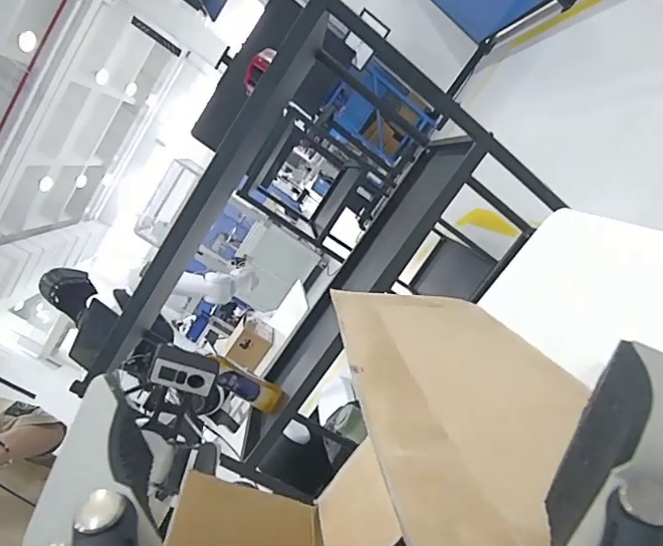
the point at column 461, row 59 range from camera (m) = 3.63
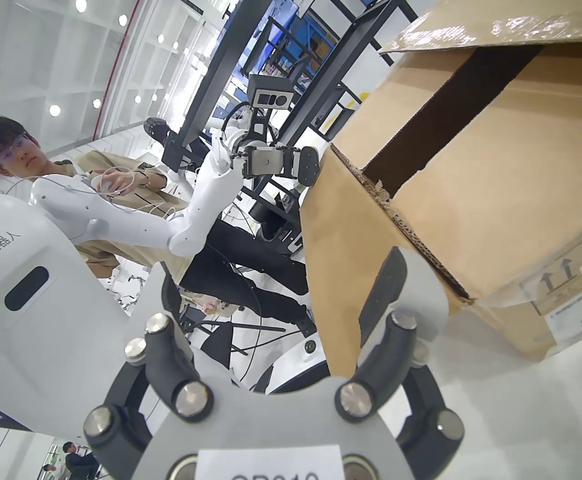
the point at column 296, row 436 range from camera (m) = 0.05
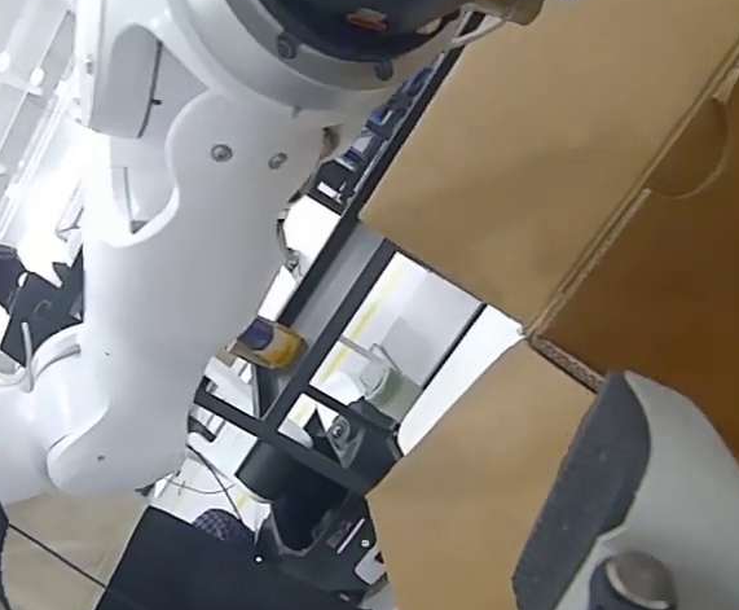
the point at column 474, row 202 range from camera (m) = 0.36
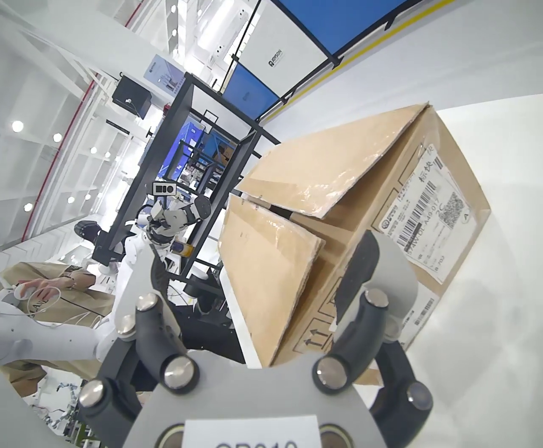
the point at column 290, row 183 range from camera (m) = 0.23
